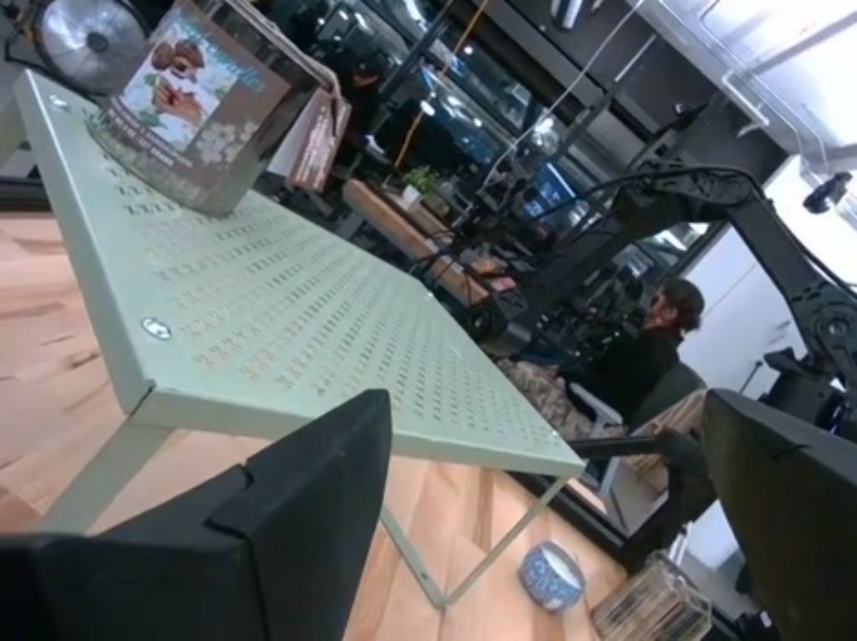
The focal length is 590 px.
[request] Can I get the width of the blue patterned holder?
A. 42 mm
B. 66 mm
[reply] B
[request] Checking: how far is the blue patterned holder from my camera right now?
A. 4005 mm
B. 1105 mm
C. 2104 mm
D. 581 mm
[reply] D
